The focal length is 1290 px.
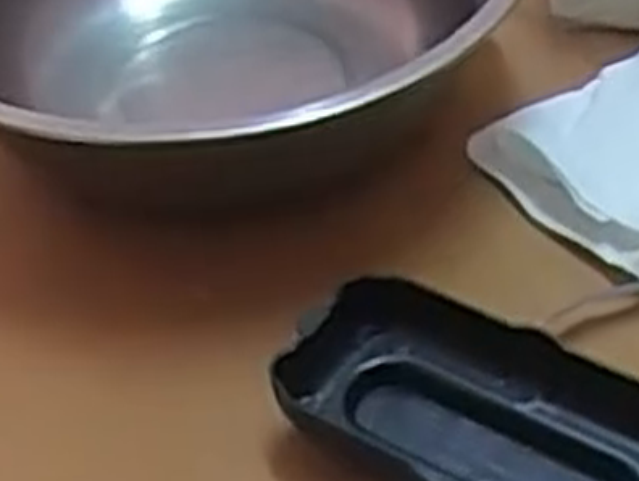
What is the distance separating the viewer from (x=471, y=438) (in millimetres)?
349

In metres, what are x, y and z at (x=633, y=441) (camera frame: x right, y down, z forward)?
(0.082, 0.052, 0.329)

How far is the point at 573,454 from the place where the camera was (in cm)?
33.8

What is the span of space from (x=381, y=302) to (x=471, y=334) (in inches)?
1.09

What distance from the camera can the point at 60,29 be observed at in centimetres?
47.3

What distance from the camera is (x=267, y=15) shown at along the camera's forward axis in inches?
19.30

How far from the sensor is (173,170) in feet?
1.352

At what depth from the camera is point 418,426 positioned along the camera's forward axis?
0.354m

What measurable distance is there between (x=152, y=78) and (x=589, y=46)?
0.164 m

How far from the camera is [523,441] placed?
0.344 meters

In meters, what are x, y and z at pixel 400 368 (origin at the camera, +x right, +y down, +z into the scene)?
(0.023, 0.036, 0.355)

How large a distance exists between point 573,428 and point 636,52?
16.6 centimetres

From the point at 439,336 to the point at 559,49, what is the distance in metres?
0.170

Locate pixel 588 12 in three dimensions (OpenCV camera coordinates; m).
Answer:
(0.099, -0.084, 0.468)

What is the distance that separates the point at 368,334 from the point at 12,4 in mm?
188

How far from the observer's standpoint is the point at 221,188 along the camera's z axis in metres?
0.410

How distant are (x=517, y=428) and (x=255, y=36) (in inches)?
8.37

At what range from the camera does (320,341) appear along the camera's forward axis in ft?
1.127
